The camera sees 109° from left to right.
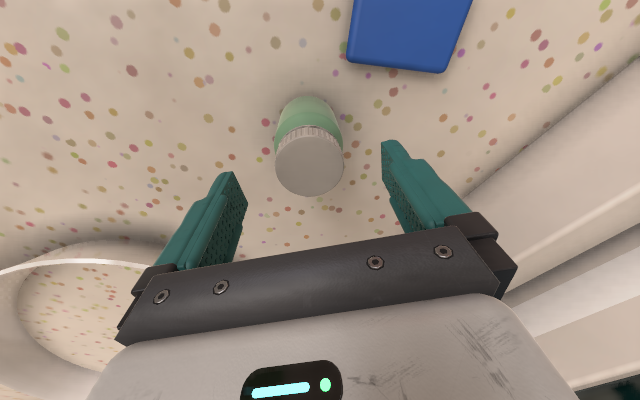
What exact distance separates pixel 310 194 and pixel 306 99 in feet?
0.290

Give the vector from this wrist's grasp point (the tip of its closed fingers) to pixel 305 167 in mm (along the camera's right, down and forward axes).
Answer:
(-3, -5, 2)

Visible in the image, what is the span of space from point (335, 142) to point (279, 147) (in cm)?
3.8

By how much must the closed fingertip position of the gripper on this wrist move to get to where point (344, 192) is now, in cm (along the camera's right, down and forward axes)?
(3.7, 0.8, 12.9)

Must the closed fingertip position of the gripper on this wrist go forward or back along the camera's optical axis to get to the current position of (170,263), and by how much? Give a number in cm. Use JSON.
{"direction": "back", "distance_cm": 6.5}

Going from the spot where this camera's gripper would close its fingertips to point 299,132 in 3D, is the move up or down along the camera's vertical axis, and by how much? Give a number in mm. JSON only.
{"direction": "up", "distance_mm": 27}

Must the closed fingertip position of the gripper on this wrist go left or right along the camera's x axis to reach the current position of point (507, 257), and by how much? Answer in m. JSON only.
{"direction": "right", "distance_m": 0.061}

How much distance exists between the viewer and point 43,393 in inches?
19.13

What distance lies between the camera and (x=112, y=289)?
37.0 centimetres

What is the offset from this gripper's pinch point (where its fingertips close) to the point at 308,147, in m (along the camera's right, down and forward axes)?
(-0.001, -0.017, -0.006)

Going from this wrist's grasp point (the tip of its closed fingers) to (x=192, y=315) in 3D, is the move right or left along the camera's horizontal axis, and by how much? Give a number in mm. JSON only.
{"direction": "left", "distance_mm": 26}

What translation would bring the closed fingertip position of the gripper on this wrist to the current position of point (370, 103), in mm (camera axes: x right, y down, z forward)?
(56, -76, 68)

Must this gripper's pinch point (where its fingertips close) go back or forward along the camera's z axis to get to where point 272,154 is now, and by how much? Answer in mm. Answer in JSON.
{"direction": "forward", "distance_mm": 93}

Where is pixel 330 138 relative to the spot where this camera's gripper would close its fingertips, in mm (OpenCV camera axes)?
(14, -24, 0)

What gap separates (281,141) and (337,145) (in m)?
0.040

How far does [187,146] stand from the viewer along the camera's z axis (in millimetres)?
235

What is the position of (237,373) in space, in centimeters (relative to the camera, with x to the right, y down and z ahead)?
(-1.6, 3.5, 4.6)

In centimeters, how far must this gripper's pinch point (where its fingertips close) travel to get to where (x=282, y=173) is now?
1.9

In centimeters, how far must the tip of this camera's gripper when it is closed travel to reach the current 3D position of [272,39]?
12.3

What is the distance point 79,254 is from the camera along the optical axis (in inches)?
10.14
